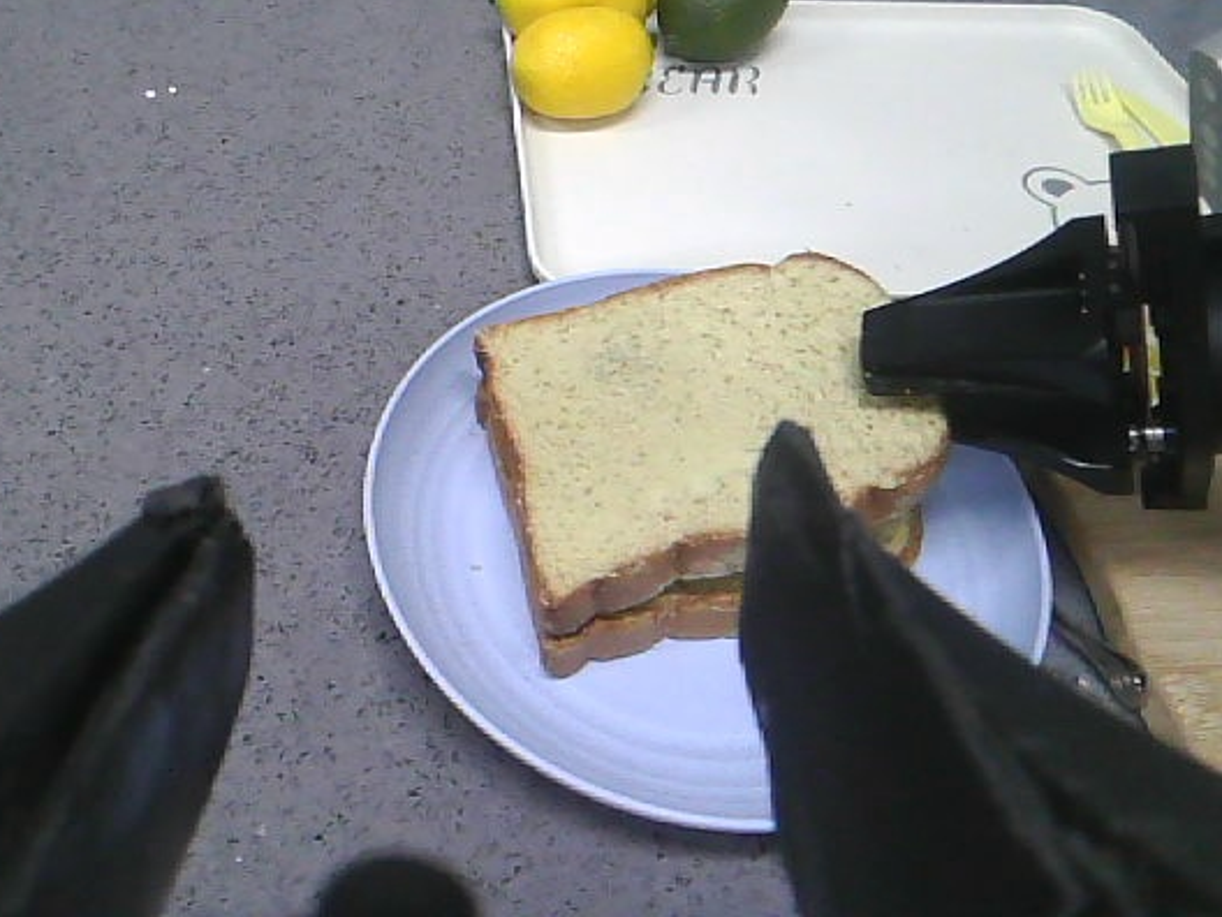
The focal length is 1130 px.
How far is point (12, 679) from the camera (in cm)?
7.5
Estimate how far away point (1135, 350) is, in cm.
30.3
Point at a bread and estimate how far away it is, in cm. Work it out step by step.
Location: (630, 406)
Edge pixels: (507, 503), (892, 400)
Apparent span = √((892 - 507)² + (503 - 400)²) = 399 px
True span ≈ 12.9 cm
Depth = focal length × true span / apparent span = 1130 × 12.9 / 399 = 36.5 cm
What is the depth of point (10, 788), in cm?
7.0
